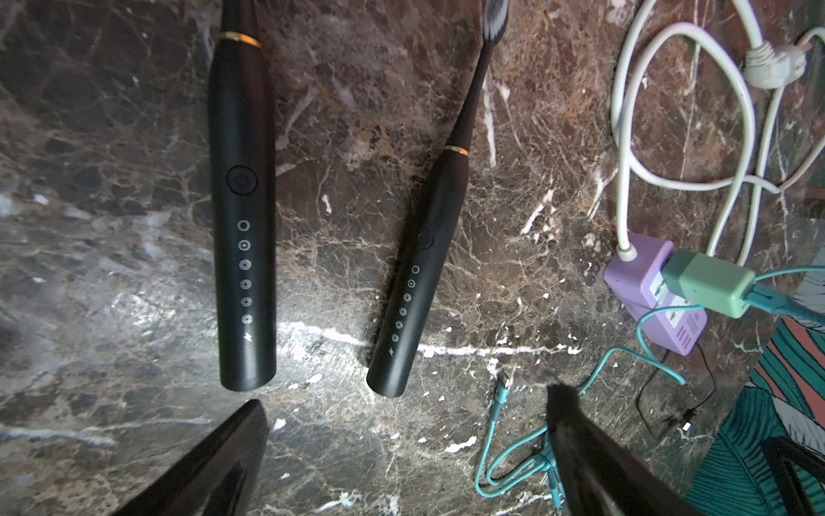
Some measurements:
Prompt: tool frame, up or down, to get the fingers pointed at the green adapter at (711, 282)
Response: Down.

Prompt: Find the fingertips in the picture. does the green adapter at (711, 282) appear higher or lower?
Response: Higher.

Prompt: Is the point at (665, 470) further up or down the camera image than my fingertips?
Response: Down.

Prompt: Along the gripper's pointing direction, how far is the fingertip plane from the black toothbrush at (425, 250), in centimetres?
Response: 7.7 cm.

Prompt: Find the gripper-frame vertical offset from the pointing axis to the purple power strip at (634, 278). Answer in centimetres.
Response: 4.3 cm down.

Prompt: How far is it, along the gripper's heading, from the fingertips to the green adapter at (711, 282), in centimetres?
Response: 12.3 cm.

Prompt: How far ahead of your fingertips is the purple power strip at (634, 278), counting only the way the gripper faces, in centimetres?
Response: 14.7 cm.

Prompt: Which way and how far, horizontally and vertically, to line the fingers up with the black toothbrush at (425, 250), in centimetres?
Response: 1.1 cm right, then 1.8 cm up.

